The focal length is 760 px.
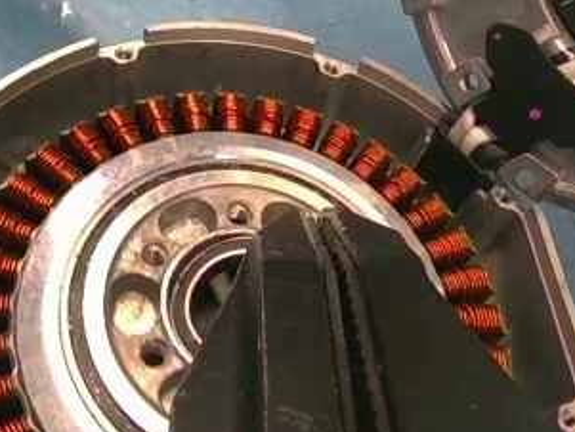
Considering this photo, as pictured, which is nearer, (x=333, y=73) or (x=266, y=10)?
(x=333, y=73)

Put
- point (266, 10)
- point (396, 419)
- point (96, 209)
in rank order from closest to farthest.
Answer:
point (396, 419), point (96, 209), point (266, 10)

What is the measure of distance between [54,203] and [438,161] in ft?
0.210

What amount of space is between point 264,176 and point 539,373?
50 mm

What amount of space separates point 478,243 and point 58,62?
7.5 cm

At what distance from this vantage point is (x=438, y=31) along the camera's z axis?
12.5 centimetres

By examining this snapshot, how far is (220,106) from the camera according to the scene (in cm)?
12.7

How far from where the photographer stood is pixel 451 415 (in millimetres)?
64

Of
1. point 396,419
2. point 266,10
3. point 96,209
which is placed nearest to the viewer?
point 396,419

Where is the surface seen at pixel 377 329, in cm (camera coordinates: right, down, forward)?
(0.8, 1.0, 7.1)

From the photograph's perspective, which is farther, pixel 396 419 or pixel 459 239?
pixel 459 239

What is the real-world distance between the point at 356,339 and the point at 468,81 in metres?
0.068

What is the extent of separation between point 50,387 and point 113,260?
19 millimetres

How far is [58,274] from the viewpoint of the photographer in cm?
10.5

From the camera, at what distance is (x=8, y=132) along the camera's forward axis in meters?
0.114

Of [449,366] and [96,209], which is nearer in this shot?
[449,366]

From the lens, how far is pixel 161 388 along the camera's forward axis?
0.333 ft

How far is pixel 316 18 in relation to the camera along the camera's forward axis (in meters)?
0.181

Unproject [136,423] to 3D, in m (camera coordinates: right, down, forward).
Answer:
(-0.019, 0.026, 0.097)

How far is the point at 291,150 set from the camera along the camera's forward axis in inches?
4.89

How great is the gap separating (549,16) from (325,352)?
73 millimetres

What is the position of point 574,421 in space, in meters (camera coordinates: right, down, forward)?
(0.039, 0.028, 0.109)

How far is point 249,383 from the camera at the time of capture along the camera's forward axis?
2.75 inches
